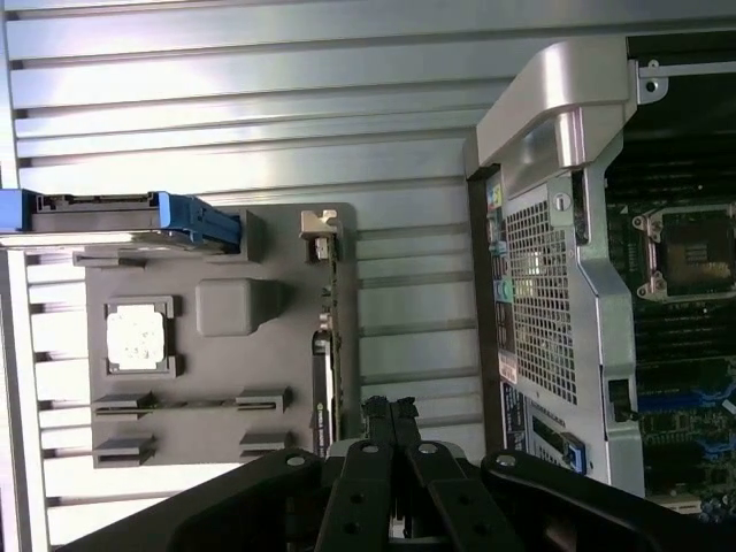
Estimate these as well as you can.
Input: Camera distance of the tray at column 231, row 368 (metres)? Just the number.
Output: 0.364
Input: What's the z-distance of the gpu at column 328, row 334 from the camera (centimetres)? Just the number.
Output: 30.0
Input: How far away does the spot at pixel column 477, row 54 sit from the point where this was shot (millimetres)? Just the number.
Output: 371
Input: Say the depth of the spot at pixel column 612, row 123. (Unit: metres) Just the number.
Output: 0.208
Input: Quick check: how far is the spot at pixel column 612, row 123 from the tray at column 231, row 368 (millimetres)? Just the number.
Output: 308
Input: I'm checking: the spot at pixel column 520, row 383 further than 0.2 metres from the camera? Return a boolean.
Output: true
